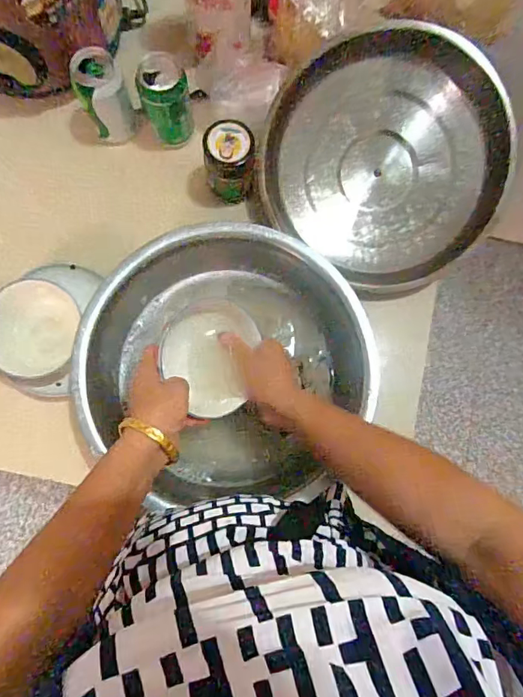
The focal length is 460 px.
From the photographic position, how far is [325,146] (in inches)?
26.35

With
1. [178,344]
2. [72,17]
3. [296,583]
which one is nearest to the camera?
[296,583]

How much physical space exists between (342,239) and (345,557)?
45.3 centimetres

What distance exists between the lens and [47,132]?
2.263 ft

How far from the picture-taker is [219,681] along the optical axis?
19.4 cm

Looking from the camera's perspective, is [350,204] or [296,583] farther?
[350,204]

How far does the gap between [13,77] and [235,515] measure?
624 millimetres

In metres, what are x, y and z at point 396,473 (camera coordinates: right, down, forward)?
(0.112, 0.105, 0.384)

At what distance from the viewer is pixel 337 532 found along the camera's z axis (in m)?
0.42

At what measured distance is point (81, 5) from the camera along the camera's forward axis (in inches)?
22.97

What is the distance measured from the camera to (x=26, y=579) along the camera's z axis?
0.29 m

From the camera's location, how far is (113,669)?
201 mm

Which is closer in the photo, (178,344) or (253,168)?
(178,344)

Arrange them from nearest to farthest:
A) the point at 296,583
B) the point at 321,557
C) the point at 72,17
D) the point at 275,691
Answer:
the point at 275,691 → the point at 296,583 → the point at 321,557 → the point at 72,17

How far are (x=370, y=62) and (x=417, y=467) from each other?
0.53m

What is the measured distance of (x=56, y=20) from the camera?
0.57 metres

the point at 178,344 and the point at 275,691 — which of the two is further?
the point at 178,344

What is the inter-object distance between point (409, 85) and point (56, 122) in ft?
1.65

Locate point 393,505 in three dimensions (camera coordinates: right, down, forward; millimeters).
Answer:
(110, 130, 383)

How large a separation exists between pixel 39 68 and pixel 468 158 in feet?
1.88

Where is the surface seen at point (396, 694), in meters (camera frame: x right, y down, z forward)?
(0.056, 0.144, 0.191)

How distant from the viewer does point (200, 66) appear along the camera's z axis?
65.3cm

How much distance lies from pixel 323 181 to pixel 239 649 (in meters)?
0.61
